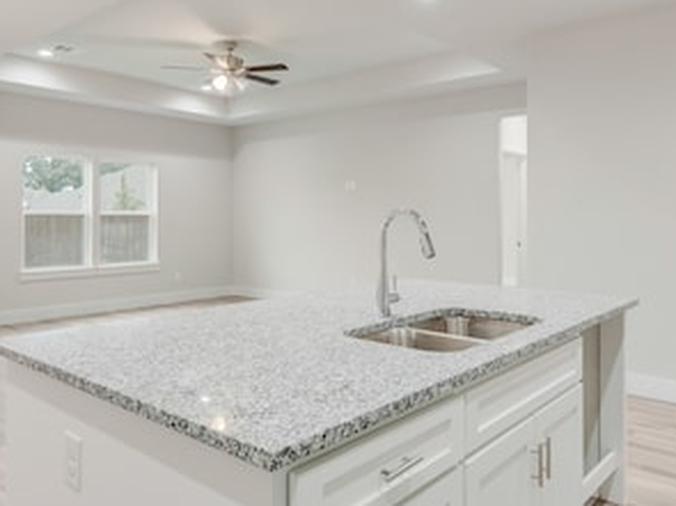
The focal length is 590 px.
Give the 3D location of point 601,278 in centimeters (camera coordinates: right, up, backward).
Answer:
(189, -16, -438)

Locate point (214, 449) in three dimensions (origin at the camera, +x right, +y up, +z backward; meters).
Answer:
(-0.23, -0.35, -1.07)

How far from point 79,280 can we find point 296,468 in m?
6.65

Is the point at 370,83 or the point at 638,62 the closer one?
the point at 638,62

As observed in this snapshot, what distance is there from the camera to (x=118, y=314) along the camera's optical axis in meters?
6.90

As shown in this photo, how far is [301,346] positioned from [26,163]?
600 cm

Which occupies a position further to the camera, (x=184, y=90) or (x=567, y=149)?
(x=184, y=90)

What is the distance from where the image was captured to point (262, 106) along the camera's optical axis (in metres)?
7.45

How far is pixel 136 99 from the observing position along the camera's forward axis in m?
6.66

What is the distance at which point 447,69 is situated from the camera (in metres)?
5.89

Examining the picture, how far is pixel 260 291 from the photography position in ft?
27.6

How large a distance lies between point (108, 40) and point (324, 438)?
16.4 feet

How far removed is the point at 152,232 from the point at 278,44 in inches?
139

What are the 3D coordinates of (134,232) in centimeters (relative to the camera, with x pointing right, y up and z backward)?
(-272, 29, -760)

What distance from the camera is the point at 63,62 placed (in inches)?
230

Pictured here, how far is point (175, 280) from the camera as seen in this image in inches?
315

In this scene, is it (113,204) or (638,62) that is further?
(113,204)

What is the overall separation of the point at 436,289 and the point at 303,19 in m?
2.78

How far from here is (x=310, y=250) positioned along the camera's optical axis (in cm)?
777

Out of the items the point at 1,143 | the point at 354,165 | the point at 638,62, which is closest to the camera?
the point at 638,62

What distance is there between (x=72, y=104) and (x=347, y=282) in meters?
3.95

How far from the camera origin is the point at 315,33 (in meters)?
4.97

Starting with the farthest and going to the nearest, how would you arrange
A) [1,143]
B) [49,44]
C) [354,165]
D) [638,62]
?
[354,165] > [1,143] > [49,44] > [638,62]
